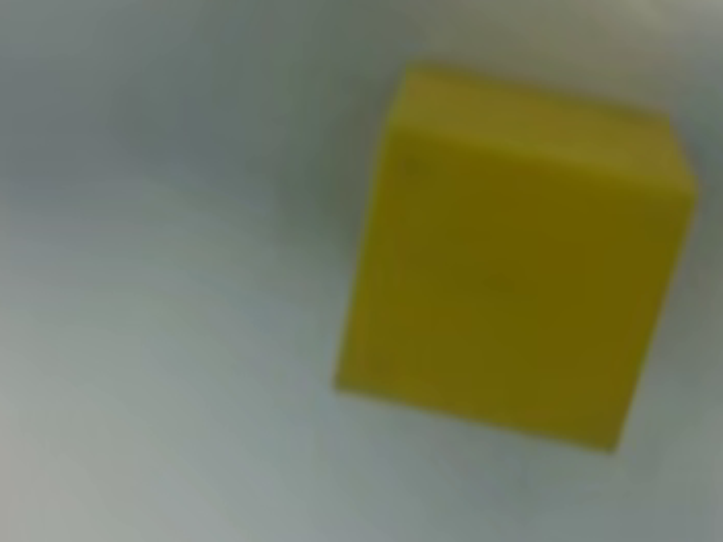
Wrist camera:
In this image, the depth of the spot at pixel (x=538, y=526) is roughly 21.0 cm.
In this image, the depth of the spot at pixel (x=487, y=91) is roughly 17.9 cm.
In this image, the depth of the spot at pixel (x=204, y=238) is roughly 20.0 cm.
